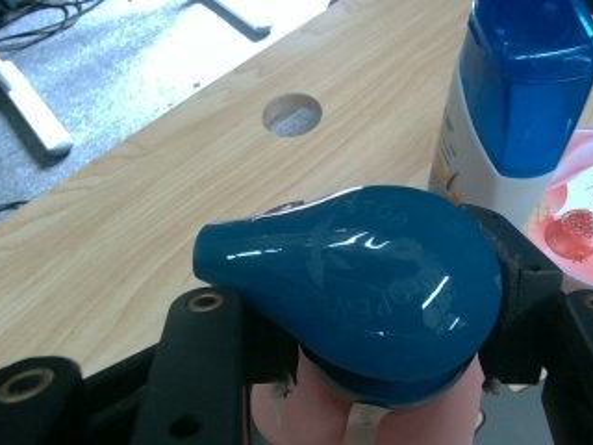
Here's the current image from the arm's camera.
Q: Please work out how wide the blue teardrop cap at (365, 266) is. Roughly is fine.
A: 45 mm
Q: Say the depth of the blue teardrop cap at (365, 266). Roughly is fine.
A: 73 mm
